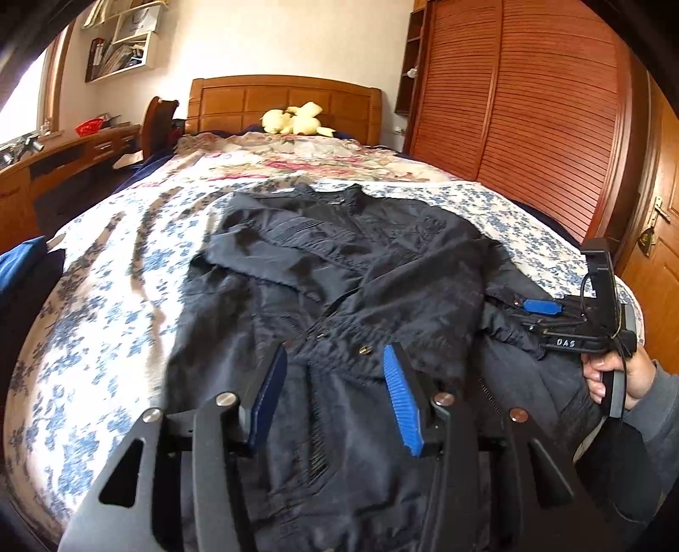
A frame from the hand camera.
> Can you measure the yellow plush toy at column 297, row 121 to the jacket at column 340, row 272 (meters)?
1.551 m
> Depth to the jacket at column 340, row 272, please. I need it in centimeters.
32.4 cm
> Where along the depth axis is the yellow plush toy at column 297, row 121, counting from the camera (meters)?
1.452 m
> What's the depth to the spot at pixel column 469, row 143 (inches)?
43.1 in
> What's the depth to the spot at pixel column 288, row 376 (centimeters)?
17.5 cm
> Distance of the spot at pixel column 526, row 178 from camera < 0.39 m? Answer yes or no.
no
